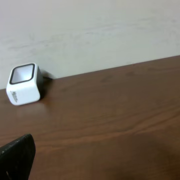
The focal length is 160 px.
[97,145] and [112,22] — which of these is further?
[112,22]

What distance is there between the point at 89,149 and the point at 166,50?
465 mm

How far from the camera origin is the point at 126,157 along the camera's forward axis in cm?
27.3

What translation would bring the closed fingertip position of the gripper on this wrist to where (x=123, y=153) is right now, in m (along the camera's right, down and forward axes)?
(0.045, 0.078, 0.187)

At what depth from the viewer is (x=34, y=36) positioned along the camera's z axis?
0.564m

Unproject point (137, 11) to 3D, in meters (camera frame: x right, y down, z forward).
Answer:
(0.154, -0.255, 0.508)

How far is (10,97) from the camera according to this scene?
19.74 inches

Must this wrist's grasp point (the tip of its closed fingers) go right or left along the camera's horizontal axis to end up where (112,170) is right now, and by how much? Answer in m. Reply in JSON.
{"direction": "right", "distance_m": 0.023}

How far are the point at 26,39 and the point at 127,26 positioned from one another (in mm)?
340

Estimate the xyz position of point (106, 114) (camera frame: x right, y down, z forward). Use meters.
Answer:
(0.040, 0.059, 0.386)

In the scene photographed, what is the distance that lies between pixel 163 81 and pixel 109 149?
0.879 ft

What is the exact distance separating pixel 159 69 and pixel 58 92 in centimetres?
33.8

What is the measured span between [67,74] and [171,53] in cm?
40.3

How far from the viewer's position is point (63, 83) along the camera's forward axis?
0.591m

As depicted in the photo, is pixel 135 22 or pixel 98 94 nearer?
pixel 98 94

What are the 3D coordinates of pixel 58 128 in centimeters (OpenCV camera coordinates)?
(-6.9, 8.8, 38.6)

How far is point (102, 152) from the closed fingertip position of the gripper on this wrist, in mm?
218

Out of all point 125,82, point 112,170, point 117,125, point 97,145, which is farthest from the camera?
point 125,82

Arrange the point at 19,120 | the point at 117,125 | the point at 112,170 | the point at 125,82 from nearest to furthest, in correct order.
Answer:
the point at 112,170
the point at 117,125
the point at 19,120
the point at 125,82

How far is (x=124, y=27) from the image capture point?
535mm

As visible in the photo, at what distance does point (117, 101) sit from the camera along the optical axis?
1.380ft

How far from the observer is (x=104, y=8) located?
0.509m

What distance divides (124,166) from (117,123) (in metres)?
0.103

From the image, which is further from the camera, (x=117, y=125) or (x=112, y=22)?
(x=112, y=22)

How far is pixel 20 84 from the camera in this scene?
0.489 metres

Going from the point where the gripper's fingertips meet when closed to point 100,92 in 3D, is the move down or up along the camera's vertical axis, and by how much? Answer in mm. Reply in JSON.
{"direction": "up", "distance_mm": 28}

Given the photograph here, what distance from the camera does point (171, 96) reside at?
1.248 feet
